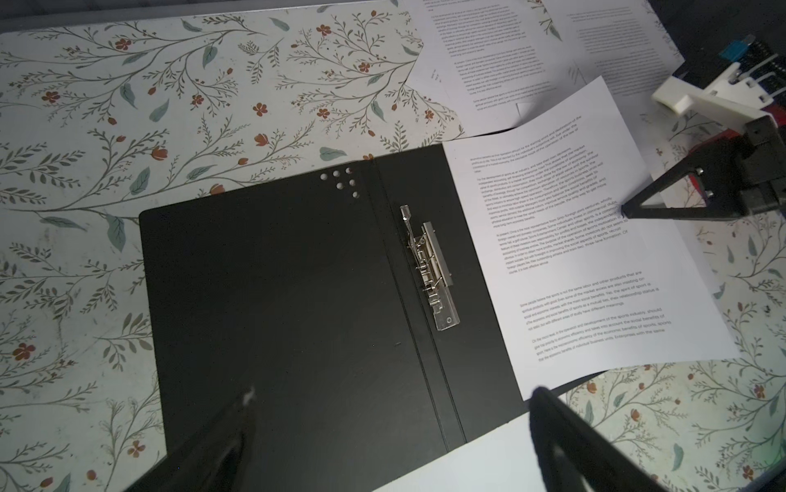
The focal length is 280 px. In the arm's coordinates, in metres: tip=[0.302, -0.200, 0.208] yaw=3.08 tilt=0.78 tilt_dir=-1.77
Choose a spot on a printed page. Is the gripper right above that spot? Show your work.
Printed page: at (601, 299)
Where the gripper would land: (364, 362)
Error right in the picture ≈ 0.278 m
Error up in the picture ≈ 0.060 m
Picture right, in the arm's axes = (cos(yaw), sin(yaw)) = (cos(3.08), sin(3.08)) = (-0.998, 0.062)
Picture up, in the arm's axes = (-sin(yaw), cos(yaw)) = (-0.062, -0.998)
Move = error right · picture right + error up · picture up = 0.278 · (-0.998, 0.062) + 0.060 · (-0.062, -0.998) = (-0.281, -0.043) m
Target = tip + move = (0.302, -0.200) + (-0.281, -0.043) = (0.021, -0.243) m
Length of the move = √((-0.281)² + (-0.043)²) = 0.284 m
Lined up (within 0.02 m)? 0.284 ≥ 0.02, so no
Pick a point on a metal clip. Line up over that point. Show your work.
Metal clip: at (424, 247)
Where the gripper would land: (364, 362)
Error right in the picture ≈ 0.066 m
Error up in the picture ≈ 0.115 m
Picture right, in the arm's axes = (cos(yaw), sin(yaw)) = (cos(3.08), sin(3.08)) = (-0.998, 0.062)
Picture up, in the arm's axes = (-sin(yaw), cos(yaw)) = (-0.062, -0.998)
Move = error right · picture right + error up · picture up = 0.066 · (-0.998, 0.062) + 0.115 · (-0.062, -0.998) = (-0.073, -0.111) m
Target = tip + move = (0.302, -0.200) + (-0.073, -0.111) = (0.229, -0.311) m
Length of the move = √((-0.073)² + (-0.111)²) = 0.133 m
Lined up before moving (within 0.02 m)? 0.133 ≥ 0.02, so no
